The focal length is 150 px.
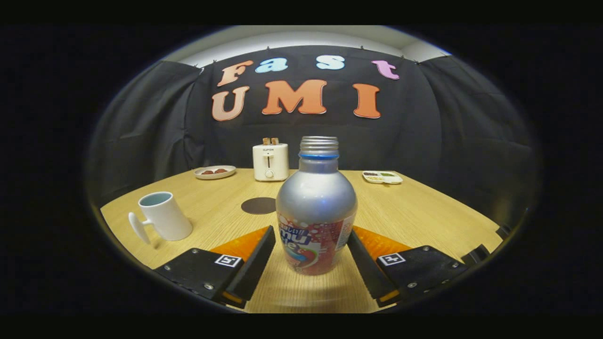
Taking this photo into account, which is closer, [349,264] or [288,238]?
[288,238]

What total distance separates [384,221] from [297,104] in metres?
0.754

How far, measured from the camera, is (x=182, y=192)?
39.8 cm

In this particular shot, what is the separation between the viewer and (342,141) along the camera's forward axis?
30.61 inches

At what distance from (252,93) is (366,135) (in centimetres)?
72.2

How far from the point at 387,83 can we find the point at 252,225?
1004 millimetres

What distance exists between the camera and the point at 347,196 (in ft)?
0.354

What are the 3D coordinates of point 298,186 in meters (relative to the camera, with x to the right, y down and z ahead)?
(-0.005, 0.012, 0.109)

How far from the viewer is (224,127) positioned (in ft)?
2.701

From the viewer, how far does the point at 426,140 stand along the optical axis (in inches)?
26.34

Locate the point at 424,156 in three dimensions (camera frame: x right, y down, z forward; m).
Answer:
(0.712, -0.108, 0.700)

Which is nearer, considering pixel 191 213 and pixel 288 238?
pixel 288 238

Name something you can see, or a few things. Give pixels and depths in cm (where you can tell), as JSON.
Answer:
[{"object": "white cup", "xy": [164, 215]}, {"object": "dark round coaster", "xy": [258, 205], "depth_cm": 36.3}, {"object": "worktop", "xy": [424, 212], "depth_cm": 28.2}, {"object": "divided tray", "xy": [382, 177], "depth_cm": 58.4}, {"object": "bottle", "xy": [316, 207], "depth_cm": 10.0}, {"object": "small plate", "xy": [215, 172]}]

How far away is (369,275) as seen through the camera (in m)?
0.071

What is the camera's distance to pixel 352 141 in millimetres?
771

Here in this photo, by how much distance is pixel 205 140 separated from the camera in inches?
33.66

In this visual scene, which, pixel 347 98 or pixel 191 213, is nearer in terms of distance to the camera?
pixel 191 213

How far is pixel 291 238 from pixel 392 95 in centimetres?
94.6
